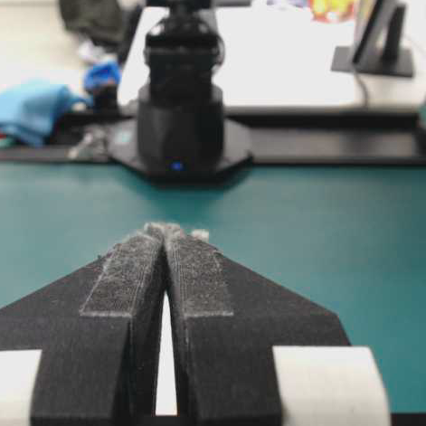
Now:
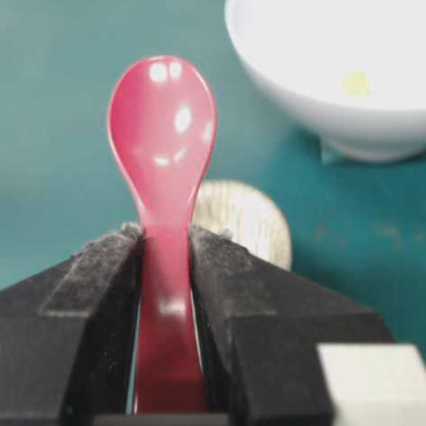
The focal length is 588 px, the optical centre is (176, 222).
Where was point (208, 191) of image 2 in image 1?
out of view
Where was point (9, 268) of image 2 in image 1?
out of view
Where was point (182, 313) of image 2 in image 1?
out of view
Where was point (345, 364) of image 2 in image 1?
on the gripper
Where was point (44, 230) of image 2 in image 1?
out of view
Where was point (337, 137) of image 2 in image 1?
out of view
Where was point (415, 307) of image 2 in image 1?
out of view
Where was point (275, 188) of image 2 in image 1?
out of view
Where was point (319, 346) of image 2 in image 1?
on the gripper
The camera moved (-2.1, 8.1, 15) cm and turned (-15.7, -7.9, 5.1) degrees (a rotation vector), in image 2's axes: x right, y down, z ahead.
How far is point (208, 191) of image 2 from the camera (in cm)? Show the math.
Match in image 1: out of view, so can't triangulate
Depth by eye ≈ 26.0 cm
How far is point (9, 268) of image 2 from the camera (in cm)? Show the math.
Match in image 1: out of view, so can't triangulate
Depth by eye ≈ 28.3 cm
